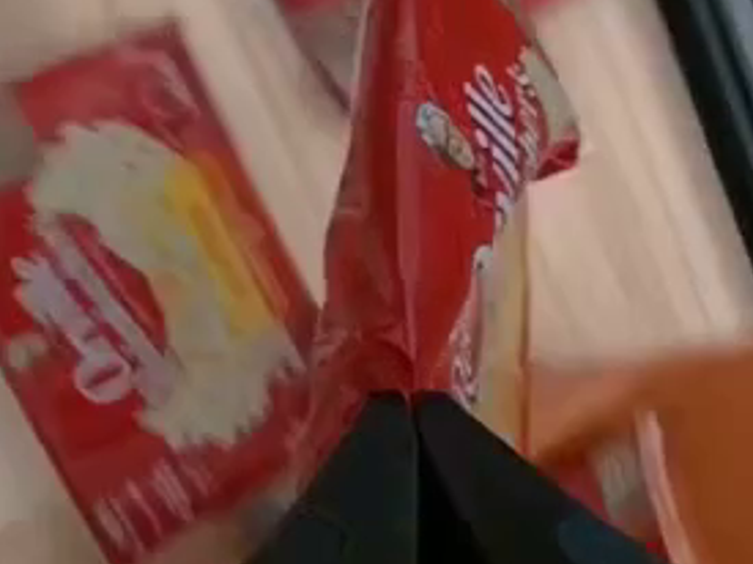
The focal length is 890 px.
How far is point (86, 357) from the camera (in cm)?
29.5
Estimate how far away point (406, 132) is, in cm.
12.5
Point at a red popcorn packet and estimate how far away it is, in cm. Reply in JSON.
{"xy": [69, 176], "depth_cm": 29.5}
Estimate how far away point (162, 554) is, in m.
0.308
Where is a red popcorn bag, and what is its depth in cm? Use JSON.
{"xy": [464, 127], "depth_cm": 13.6}
